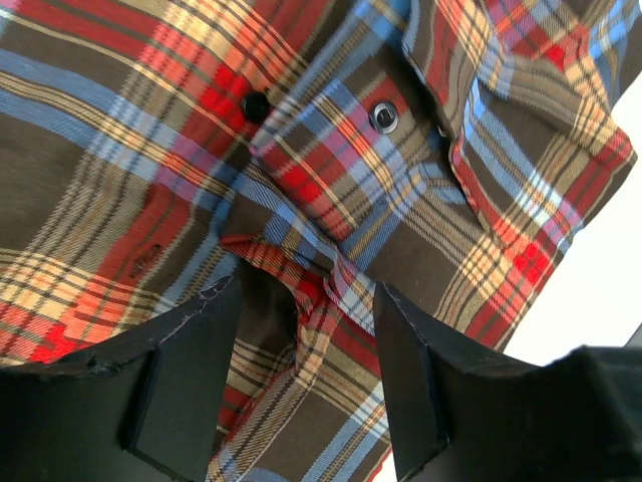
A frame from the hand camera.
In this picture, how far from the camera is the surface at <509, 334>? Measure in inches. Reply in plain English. It's 7.8 inches away.
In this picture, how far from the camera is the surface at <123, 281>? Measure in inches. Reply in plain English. It's 5.8 inches away.
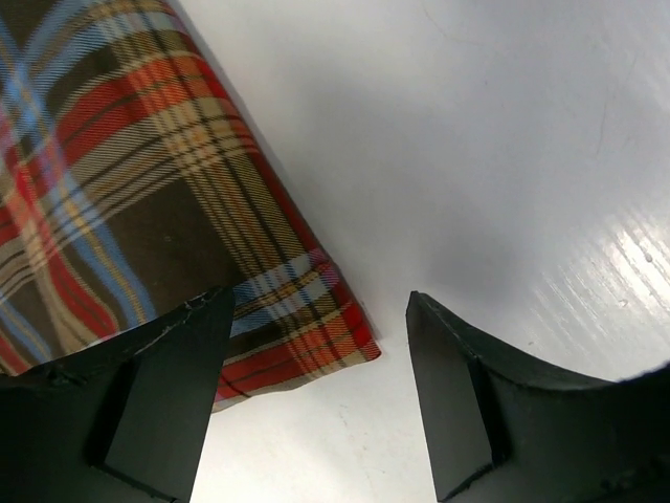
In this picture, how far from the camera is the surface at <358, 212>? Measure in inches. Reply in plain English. It's 6.2 inches away.
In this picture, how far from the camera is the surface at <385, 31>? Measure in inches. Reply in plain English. It's 5.1 inches away.
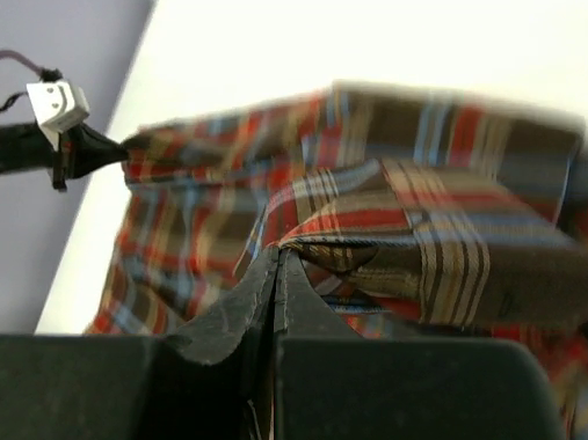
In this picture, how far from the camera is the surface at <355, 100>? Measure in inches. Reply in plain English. It's 15.3 inches away.
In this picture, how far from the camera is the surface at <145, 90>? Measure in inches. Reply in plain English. It's 30.5 inches away.
